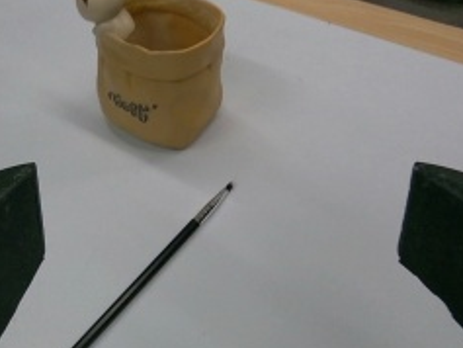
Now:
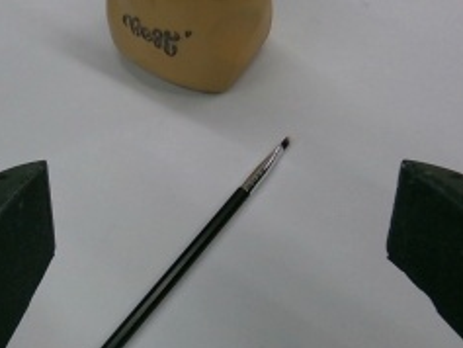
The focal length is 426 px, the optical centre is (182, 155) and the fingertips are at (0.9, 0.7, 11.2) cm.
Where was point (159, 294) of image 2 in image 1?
[126, 298]
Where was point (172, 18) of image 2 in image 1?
[143, 96]
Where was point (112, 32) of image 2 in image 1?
[101, 104]
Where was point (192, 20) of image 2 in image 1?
[157, 97]
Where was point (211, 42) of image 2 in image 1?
[172, 112]
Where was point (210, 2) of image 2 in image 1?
[169, 86]
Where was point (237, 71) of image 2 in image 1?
[194, 133]
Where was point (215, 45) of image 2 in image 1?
[175, 115]
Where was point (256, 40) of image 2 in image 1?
[208, 110]
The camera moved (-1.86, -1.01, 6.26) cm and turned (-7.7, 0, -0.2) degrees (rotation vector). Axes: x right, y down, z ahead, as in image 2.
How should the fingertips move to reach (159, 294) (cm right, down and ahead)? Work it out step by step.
In image 1: (126, 298)
Lens distortion: small
Corrected for the turn = (126, 298) rotated by (7.7, 0, 0.2) degrees = (128, 237)
Parallax in y = 237 − 294 = -57 px
Pixels from centre = 237 − 155 = 82 px
Depth = (focal length × move down − pixels from centre × move ahead) / parallax = (426 × (-1.01) − 82 × 6.26) / (-57) = (-430.26 − 513.32) / (-57) = -943.58 / (-57) = 16.6 cm
Right of the camera = (x − centre x) × depth / focal length = (159 − 182) × 16.6 / 426 = -0.9 cm
Down from the camera = (y − centre y) × depth / focal length = (294 − 155) × 16.6 / 426 = 5.4 cm
Offset = (right, down, depth) − fingertips = (-0.9, 5.4, 16.6) − (0.9, 0.7, 11.2) = (-1.8, 4.7, 5.4) cm
Would closing now pinch that exact spot? no
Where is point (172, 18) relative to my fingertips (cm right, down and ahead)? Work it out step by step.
In image 1: (143, 96)
Lens distortion: small
Corrected for the turn = (143, 96) rotated by (7.7, 0, 0.2) degrees = (142, 36)
Parallax in x = 142 − 172 = -30 px
Pixels from centre = 142 − 182 = -40 px
Depth = (focal length × move right − pixels from centre × move ahead) / parallax = (426 × (-1.86) − (-40) × 6.26) / (-30) = (-792.36 − (-250.4)) / (-30) = -541.96 / (-30) = 18.1 cm
Right of the camera = (x − centre x) × depth / focal length = (172 − 182) × 18.1 / 426 = -0.4 cm
Down from the camera = (y − centre y) × depth / focal length = (18 − 155) × 18.1 / 426 = -5.8 cm
Offset = (right, down, depth) − fingertips = (-0.4, -5.8, 18.1) − (0.9, 0.7, 11.2) = (-1.3, -6.5, 6.9) cm
Would closing now pinch that exact spot? no
